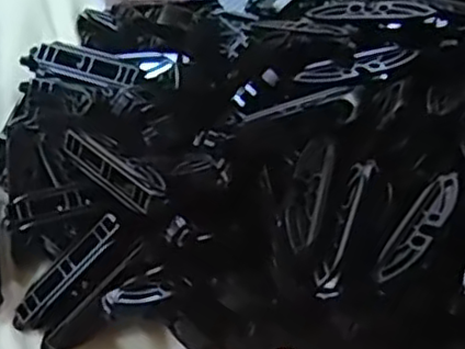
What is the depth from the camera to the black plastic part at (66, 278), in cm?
38.3
